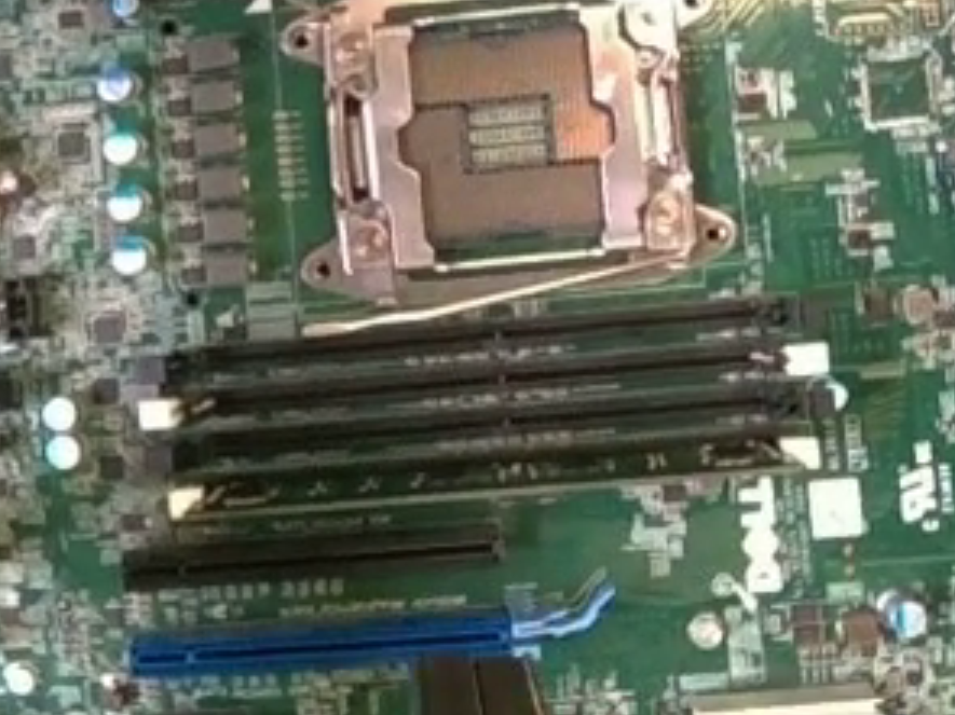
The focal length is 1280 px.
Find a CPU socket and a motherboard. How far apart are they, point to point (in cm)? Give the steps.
CPU socket: at (503, 111), depth ≈ 30.4 cm
Motherboard: at (438, 195), depth ≈ 30.3 cm
Gap across the image ≈ 2.5 cm
Depth gap = 30.4 - 30.3 = 0.1 cm
Straight-line distance = sqrt(gap across the image^2 + depth gap^2) = sqrt(2.5^2 + 0.1^2) = 2.5 cm
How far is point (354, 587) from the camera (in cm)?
30.4
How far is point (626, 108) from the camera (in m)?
0.298
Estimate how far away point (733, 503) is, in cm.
29.8
